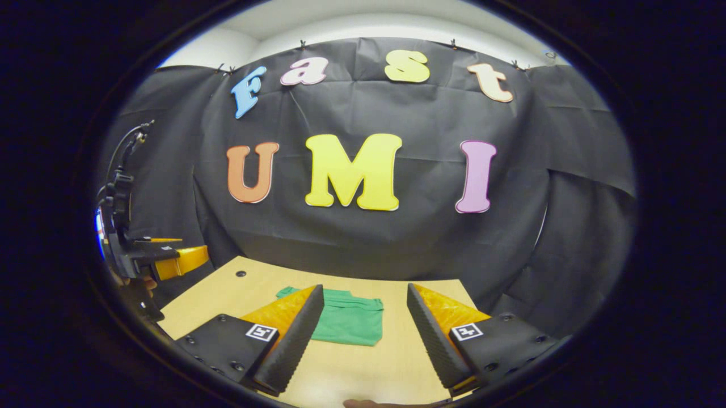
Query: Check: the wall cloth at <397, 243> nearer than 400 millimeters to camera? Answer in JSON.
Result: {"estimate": false}
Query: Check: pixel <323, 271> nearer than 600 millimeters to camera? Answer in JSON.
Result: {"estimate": false}
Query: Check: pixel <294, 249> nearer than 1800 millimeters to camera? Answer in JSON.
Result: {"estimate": true}
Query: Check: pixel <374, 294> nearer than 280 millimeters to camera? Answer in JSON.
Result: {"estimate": false}
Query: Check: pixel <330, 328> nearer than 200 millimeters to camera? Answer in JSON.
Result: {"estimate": false}
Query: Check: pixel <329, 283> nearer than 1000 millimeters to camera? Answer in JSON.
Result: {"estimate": true}
